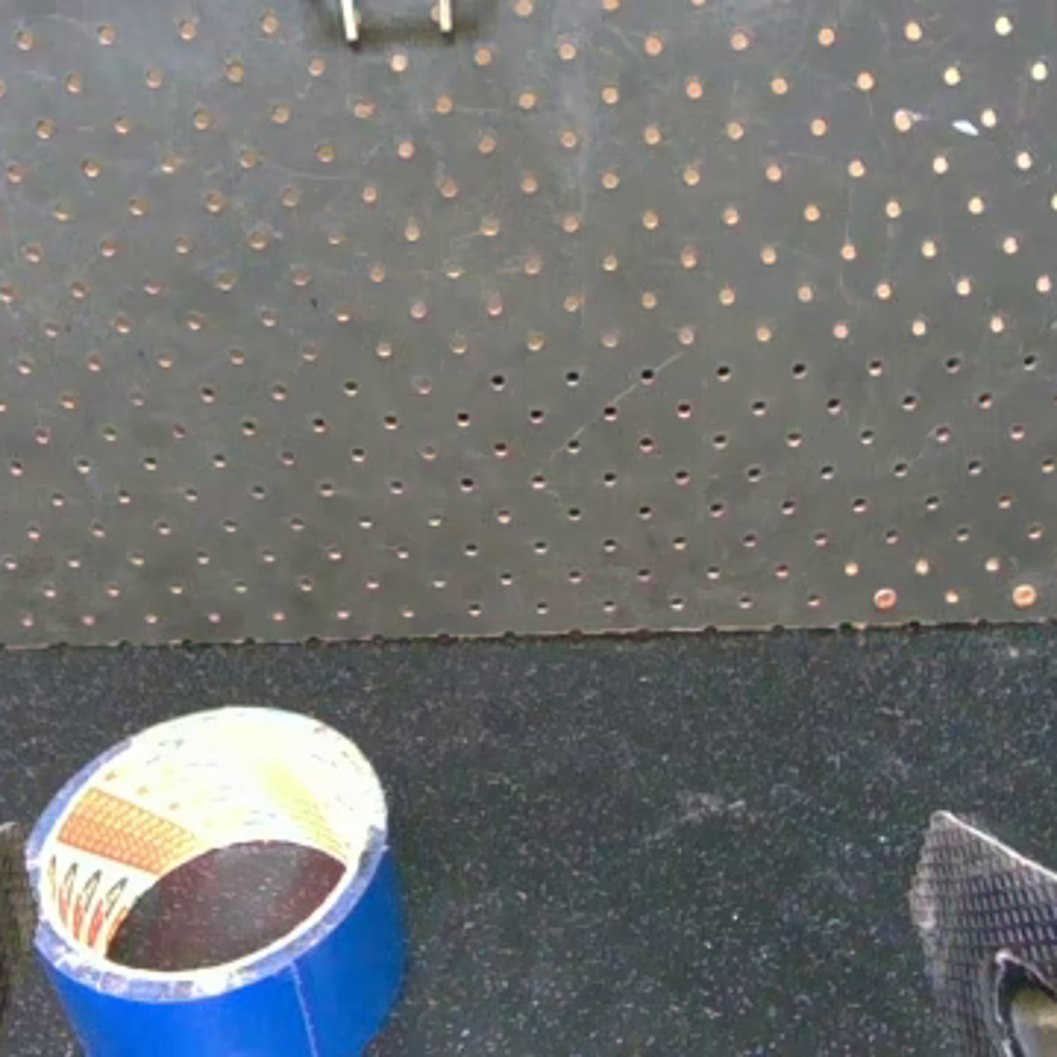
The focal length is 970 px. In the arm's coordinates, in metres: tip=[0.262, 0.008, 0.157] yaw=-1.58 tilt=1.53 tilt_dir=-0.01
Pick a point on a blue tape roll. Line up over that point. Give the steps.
Blue tape roll: pixel (298, 999)
Spot straight below the gripper: below the image
Error right in the image ≈ -0.048 m
Error up in the image ≈ 0.063 m
Image right, in the arm's axes = (cos(yaw), sin(yaw)) = (cos(-1.58), sin(-1.58)) = (-0.009, -1.000)
Image up, in the arm's axes = (-sin(yaw), cos(yaw)) = (1.000, -0.009)
Move = error right × image right + error up × image up = -0.048 × (-0.009, -1.000) + 0.063 × (1.000, -0.009) = (0.063, 0.047) m
Goal = tip + move = (0.262, 0.008) + (0.063, 0.047) = (0.325, 0.055) m
Distance to move = √(0.063² + 0.047²) = 0.079 m
Already lined up (within 0.02 m)? 0.079 ≥ 0.02, so no
